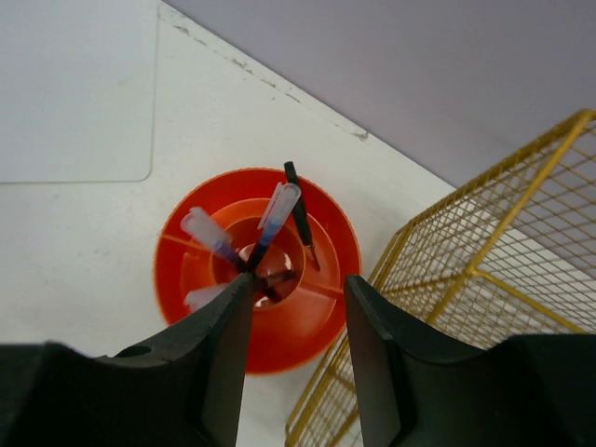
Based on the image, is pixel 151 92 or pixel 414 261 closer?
pixel 414 261

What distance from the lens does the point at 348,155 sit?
39.0cm

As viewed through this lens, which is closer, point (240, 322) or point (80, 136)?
point (240, 322)

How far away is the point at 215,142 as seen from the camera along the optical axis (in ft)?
1.242

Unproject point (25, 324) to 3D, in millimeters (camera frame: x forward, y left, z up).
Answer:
(323, 247, -88)

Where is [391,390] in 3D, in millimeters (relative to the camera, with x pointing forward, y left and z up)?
(72, -18, -33)

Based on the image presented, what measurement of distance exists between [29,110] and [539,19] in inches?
17.37

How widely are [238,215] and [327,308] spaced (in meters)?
0.104

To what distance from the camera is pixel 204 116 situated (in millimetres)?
383

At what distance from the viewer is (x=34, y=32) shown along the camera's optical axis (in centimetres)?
38.5

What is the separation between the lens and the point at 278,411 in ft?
1.076

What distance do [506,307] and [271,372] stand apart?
25.7 centimetres

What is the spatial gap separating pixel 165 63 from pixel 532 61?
34.3cm

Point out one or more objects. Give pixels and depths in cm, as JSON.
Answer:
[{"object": "orange cup", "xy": [307, 345], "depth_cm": 27.2}]

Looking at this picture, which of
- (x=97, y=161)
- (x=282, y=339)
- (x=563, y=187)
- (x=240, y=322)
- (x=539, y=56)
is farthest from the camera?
(x=97, y=161)

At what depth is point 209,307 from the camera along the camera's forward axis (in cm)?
10.5

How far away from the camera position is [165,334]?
0.086 m

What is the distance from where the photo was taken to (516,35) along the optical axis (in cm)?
22.2
